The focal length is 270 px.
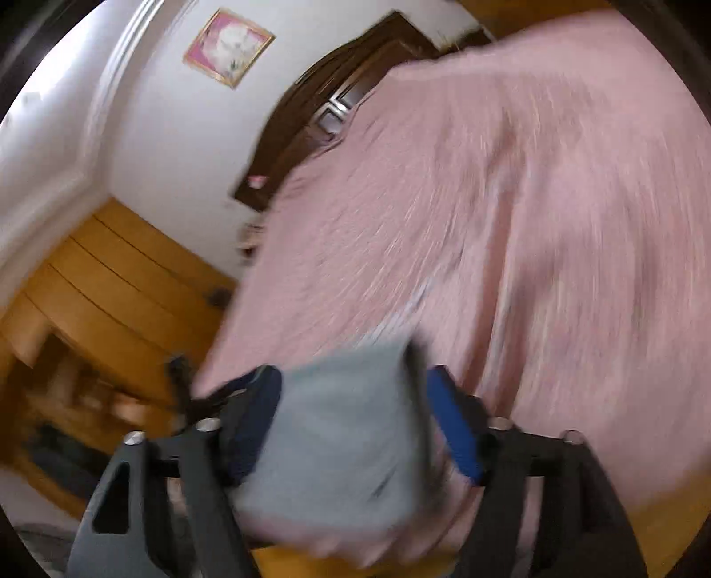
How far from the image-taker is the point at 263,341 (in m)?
0.547

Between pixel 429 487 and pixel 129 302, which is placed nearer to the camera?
pixel 429 487

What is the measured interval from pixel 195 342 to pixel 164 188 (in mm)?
1448

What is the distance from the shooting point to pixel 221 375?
70.8 cm

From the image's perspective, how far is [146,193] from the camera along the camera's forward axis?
1959 millimetres

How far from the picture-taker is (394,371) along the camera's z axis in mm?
232

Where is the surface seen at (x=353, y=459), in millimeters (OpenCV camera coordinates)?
(-1, 136, 206)

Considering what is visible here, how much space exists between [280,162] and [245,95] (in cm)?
64.7

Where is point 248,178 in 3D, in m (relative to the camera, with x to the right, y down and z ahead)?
(-0.854, -0.969, 1.953)

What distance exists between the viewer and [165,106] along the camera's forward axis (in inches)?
58.01

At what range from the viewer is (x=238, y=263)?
97.47 inches

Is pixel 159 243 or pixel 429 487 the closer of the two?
pixel 429 487

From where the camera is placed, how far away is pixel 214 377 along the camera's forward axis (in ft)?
2.477

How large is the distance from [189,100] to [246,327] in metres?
2.110

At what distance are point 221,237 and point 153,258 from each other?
2.547 ft

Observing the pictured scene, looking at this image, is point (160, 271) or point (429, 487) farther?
point (160, 271)

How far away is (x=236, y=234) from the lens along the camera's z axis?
2.273 metres

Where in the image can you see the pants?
(338,436)
